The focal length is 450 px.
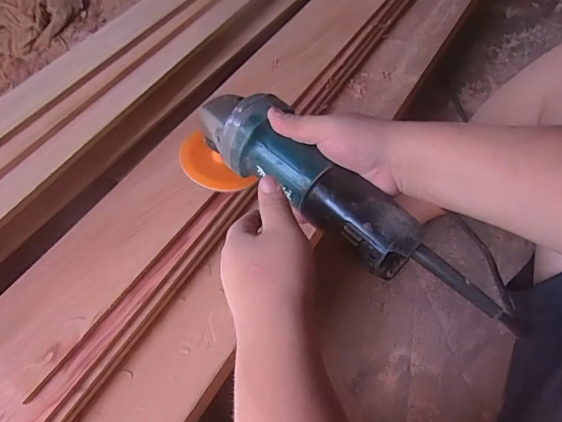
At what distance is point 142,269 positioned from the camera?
1.584ft

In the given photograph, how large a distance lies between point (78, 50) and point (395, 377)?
711 mm

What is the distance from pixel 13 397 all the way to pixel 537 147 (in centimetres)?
50.0

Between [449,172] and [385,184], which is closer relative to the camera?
[449,172]

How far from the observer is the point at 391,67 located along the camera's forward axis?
72.7 centimetres

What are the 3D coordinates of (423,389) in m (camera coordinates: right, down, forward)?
(0.244, 0.305, 0.765)

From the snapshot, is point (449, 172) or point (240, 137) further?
point (240, 137)

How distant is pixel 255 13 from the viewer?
2.235ft

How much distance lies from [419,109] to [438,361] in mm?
490

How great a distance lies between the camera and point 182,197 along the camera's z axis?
52.5 centimetres

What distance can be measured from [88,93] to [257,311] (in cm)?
41.6

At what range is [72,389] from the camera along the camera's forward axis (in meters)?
0.430

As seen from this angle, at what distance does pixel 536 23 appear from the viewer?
3.319ft

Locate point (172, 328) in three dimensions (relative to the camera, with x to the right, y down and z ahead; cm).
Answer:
(-12.0, 13.0, 49.6)

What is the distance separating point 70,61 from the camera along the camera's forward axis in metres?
0.591

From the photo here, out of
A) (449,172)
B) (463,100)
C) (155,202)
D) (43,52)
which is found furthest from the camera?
(43,52)

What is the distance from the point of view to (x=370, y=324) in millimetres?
795

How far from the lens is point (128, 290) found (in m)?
0.472

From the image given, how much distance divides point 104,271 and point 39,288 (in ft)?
0.213

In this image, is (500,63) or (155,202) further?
(500,63)

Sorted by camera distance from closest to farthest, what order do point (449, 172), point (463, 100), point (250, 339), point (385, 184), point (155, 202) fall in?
point (250, 339) < point (449, 172) < point (385, 184) < point (155, 202) < point (463, 100)

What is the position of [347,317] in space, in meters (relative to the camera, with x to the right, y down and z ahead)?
(0.119, 0.190, 0.800)

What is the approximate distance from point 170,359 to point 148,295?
0.238 feet
